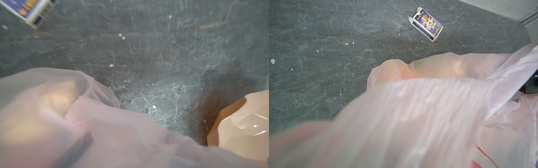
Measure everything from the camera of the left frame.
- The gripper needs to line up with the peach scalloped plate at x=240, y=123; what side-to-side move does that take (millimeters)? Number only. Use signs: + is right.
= 325
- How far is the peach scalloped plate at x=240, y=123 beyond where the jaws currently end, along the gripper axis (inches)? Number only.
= 5.1
